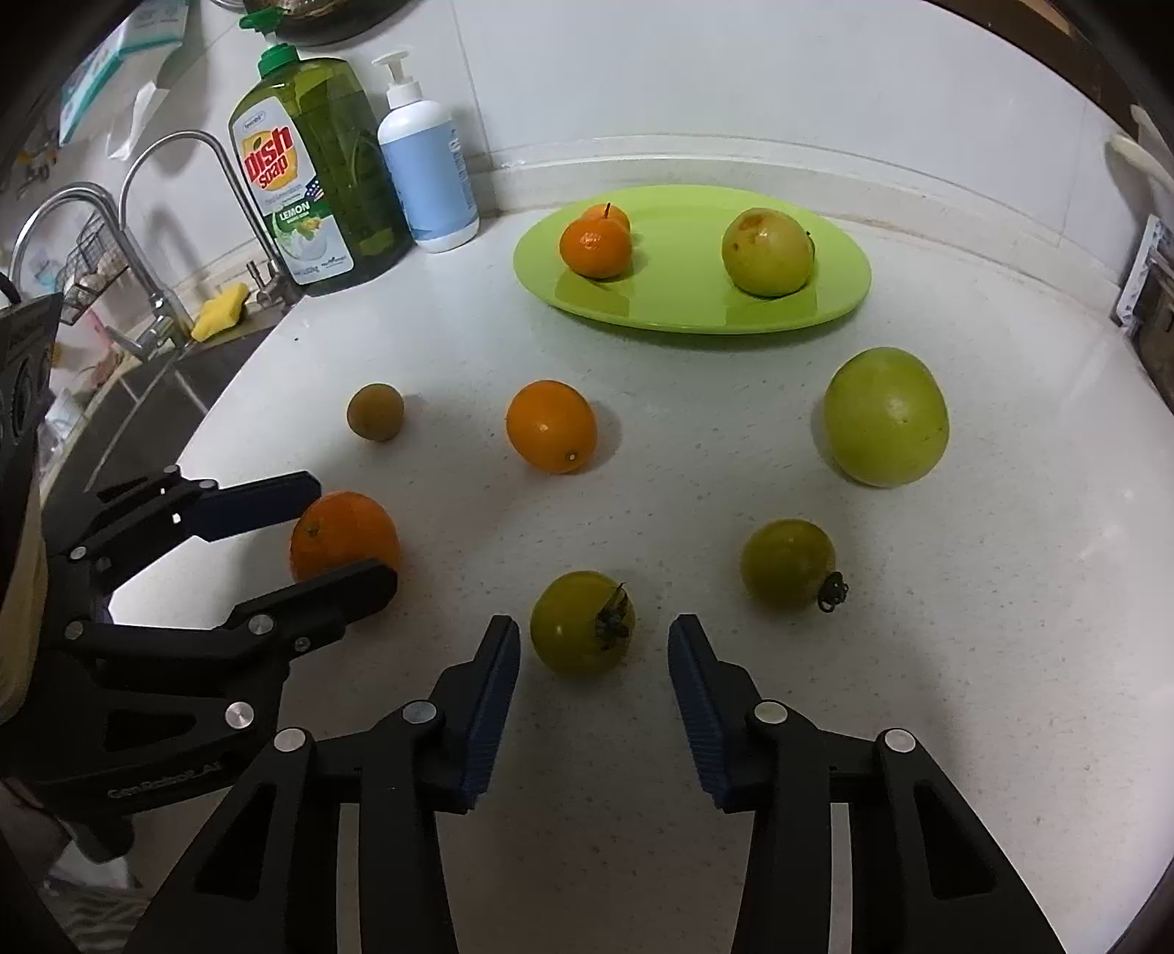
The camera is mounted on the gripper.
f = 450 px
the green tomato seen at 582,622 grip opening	1.1 inches
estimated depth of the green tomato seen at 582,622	4.4 inches
